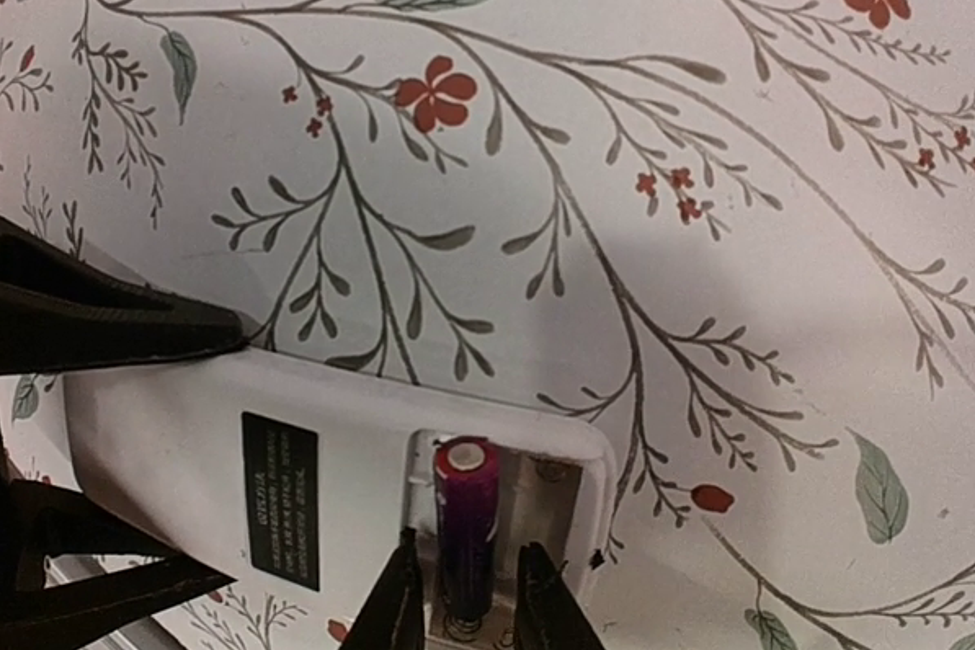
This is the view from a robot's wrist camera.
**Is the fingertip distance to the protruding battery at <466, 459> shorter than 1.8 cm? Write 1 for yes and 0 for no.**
0

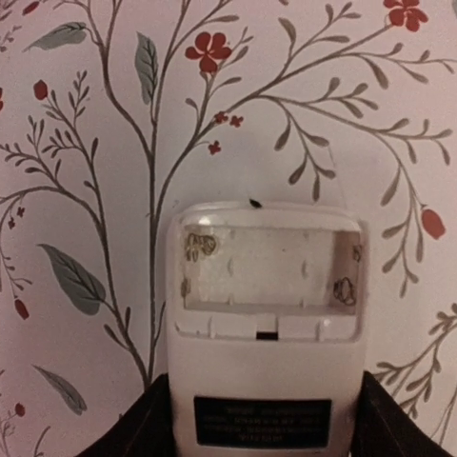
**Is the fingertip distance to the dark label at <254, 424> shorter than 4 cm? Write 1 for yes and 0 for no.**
1

